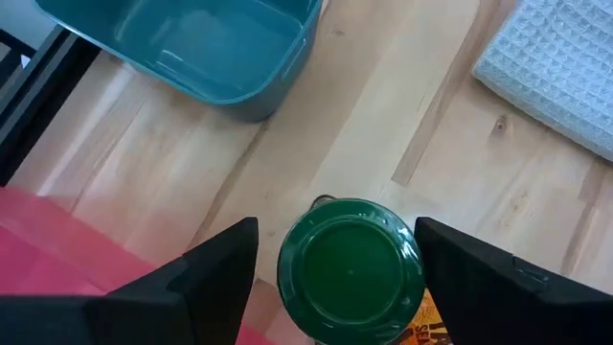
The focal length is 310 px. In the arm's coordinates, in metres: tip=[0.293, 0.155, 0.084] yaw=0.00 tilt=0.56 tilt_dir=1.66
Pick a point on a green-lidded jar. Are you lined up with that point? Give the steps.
Green-lidded jar: at (351, 271)
Going straight down, the gripper lands at: (337, 229)
Offset right in the image ≈ 0.004 m
Offset up in the image ≈ -0.013 m
Image right, in the arm's axes = (cos(yaw), sin(yaw)) = (cos(0.00), sin(0.00)) = (1.000, 0.000)
Image up, in the arm's axes = (-sin(yaw), cos(yaw)) = (0.000, 1.000)
Move = offset right × image right + offset up × image up = 0.004 × (1.000, 0.000) + (-0.013) × (0.000, 1.000) = (0.004, -0.013) m
Target = tip + move = (0.293, 0.155) + (0.004, -0.013) = (0.297, 0.142) m
Length of the move = √(0.004² + (-0.013)²) = 0.014 m
Lined up (within 0.02 m)? 0.014 < 0.02, so yes
